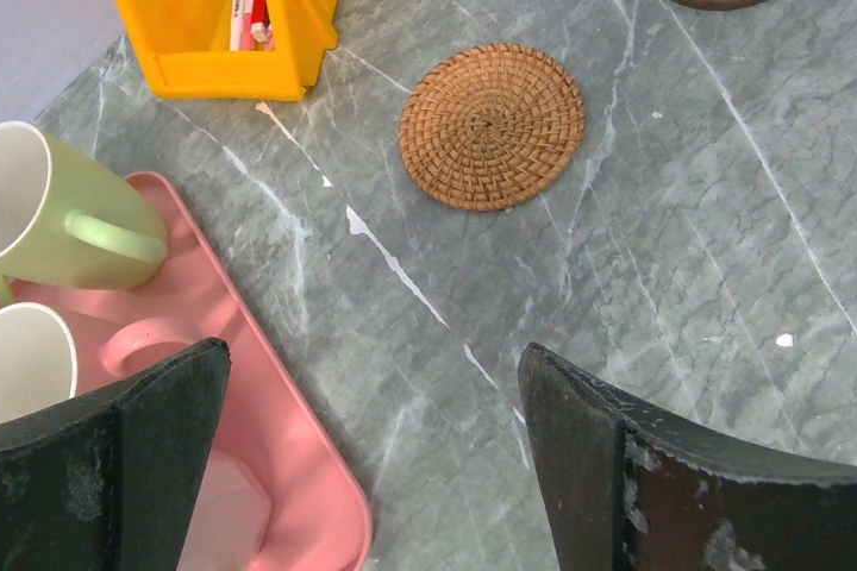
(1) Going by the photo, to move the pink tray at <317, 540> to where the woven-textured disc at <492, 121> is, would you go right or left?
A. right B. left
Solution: A
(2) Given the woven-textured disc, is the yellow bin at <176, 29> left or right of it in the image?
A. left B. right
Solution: A
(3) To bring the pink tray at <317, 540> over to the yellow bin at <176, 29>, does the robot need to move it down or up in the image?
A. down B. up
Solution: B
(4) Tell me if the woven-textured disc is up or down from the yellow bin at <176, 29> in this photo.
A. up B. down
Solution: B
